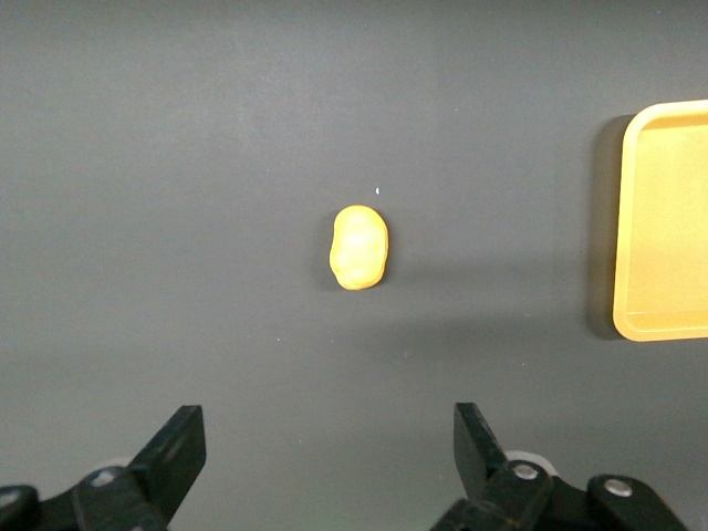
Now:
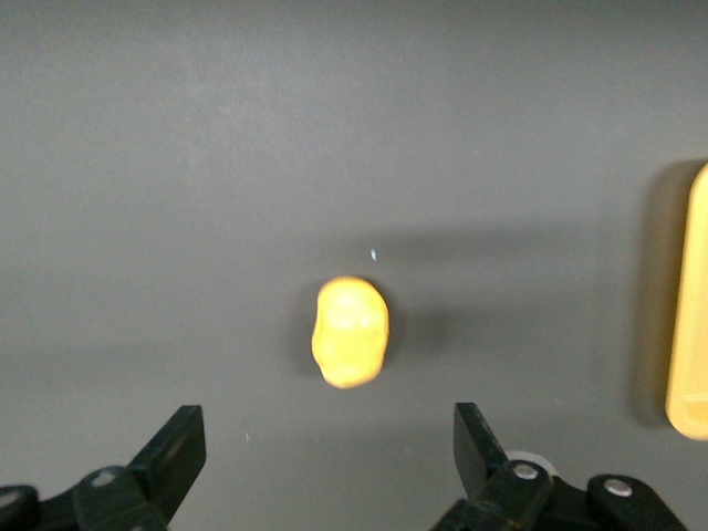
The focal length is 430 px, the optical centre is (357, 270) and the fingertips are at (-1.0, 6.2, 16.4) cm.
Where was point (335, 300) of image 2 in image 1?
[348, 220]
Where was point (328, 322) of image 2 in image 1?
[342, 238]
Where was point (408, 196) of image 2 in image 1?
[404, 144]
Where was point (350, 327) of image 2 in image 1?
[359, 241]
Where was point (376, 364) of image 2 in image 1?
[379, 269]
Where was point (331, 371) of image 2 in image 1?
[344, 275]
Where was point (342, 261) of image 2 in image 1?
[353, 194]
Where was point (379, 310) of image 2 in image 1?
[382, 229]
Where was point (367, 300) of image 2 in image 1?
[372, 220]
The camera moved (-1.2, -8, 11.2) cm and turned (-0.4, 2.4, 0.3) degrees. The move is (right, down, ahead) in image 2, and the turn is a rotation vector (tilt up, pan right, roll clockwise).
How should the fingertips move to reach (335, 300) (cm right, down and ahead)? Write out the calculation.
In image 1: (348, 220)
Lens distortion: small
Without the rotation = (348, 220) rotated by (0.4, -2.4, -0.3) degrees = (330, 217)
Disparity in y = 217 − 300 = -83 px
Pixels from centre = 217 − 270 = -53 px
Depth = (focal length × move down − pixels from centre × move ahead) / disparity = (430 × (-8) − (-53) × 11.2) / (-83) = (-3440 − (-593.6)) / (-83) = -2846.4 / (-83) = 34.3 cm
Right of the camera = (x − centre x) × depth / focal length = (335 − 357) × 34.3 / 430 = -1.8 cm
Down from the camera = (y − centre y) × depth / focal length = (300 − 270) × 34.3 / 430 = 2.4 cm
Offset = (right, down, depth) − fingertips = (-1.8, 2.4, 34.3) − (-1.0, 6.2, 16.4) = (-0.8, -3.8, 17.9) cm
Between the fingers? no
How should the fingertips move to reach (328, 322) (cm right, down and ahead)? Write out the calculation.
In image 1: (342, 238)
Lens distortion: small
Without the rotation = (342, 238) rotated by (0.4, -2.4, -0.3) degrees = (324, 235)
Disparity in y = 235 − 322 = -87 px
Pixels from centre = 235 − 270 = -35 px
Depth = (focal length × move down − pixels from centre × move ahead) / disparity = (430 × (-8) − (-35) × 11.2) / (-87) = (-3440 − (-392)) / (-87) = -3048 / (-87) = 35.0 cm
Right of the camera = (x − centre x) × depth / focal length = (328 − 357) × 35.0 / 430 = -2.4 cm
Down from the camera = (y − centre y) × depth / focal length = (322 − 270) × 35.0 / 430 = 4.2 cm
Offset = (right, down, depth) − fingertips = (-2.4, 4.2, 35.0) − (-1.0, 6.2, 16.4) = (-1.4, -2.0, 18.6) cm
Between the fingers? no
